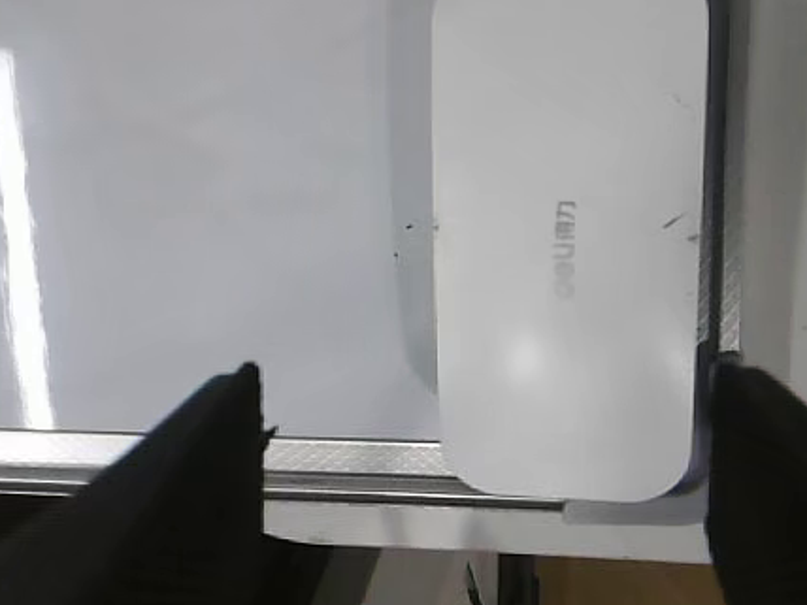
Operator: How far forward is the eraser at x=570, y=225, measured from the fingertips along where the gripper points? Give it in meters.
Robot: 0.094
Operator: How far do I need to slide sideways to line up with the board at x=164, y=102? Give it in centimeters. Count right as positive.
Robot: -8.2
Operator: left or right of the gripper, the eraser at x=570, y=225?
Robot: right
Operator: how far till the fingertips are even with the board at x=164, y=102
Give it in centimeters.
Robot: 14.5
